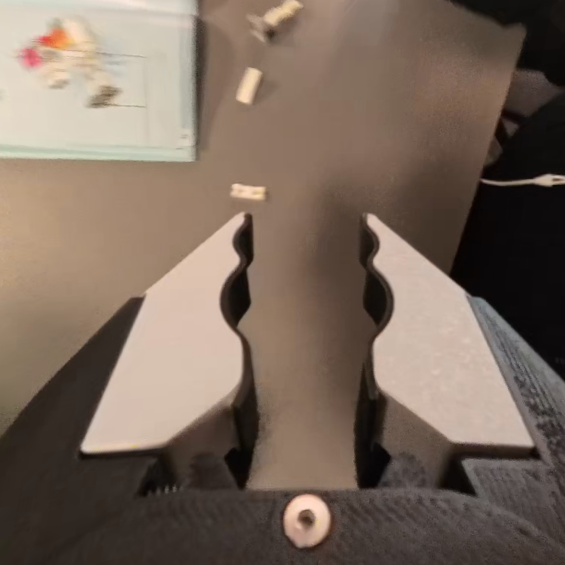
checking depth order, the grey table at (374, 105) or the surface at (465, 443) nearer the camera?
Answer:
The nearer one is the surface at (465, 443).
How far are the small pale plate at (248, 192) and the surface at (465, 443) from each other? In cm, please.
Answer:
My estimate is 22.6 centimetres.
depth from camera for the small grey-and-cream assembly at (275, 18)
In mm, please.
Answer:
293 millimetres from the camera.
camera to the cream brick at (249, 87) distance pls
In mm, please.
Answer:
It's about 277 millimetres away.
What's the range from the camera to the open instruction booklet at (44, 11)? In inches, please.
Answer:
The depth is 10.4 inches.
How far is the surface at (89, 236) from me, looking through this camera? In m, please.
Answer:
Close to 0.249 metres.
